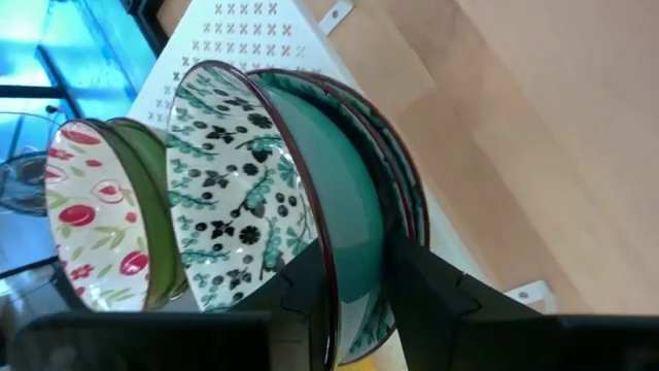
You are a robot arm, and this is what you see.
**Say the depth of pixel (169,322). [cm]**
3.4

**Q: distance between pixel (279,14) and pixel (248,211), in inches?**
4.3

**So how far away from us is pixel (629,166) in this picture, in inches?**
9.0

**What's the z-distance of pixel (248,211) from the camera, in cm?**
17.3

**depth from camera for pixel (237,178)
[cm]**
16.9

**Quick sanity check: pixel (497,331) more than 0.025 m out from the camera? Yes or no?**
Yes

